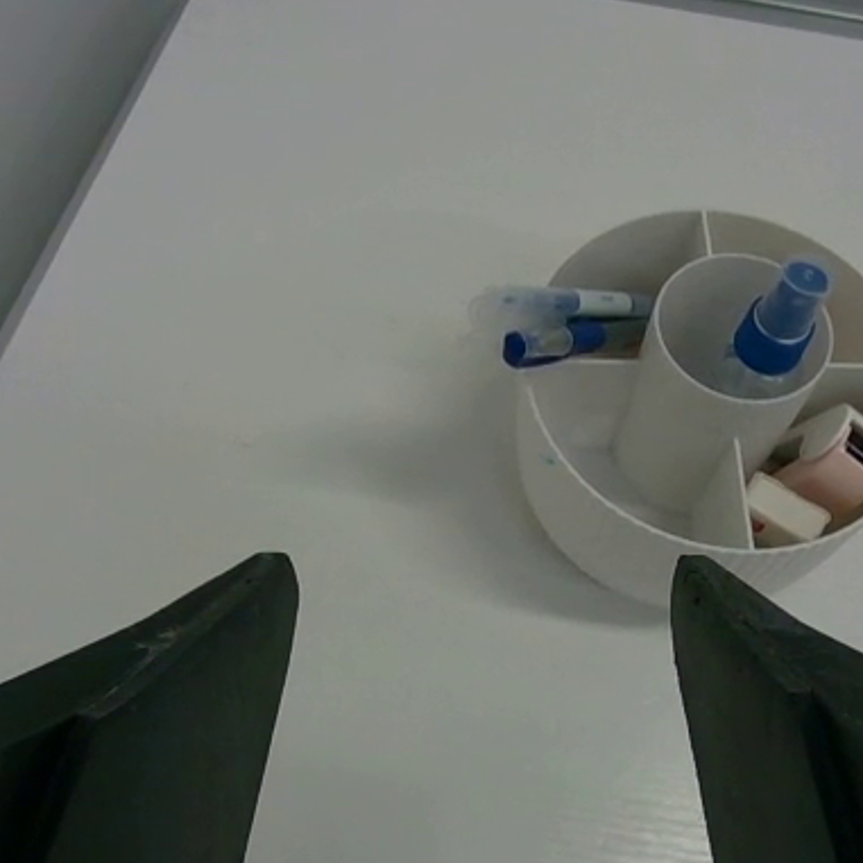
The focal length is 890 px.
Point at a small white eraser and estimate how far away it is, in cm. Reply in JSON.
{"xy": [782, 517], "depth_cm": 31.0}
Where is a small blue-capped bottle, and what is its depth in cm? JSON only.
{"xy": [775, 331], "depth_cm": 27.9}
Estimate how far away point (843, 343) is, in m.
0.358
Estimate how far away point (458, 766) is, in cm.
34.0
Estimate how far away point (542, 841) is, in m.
0.329
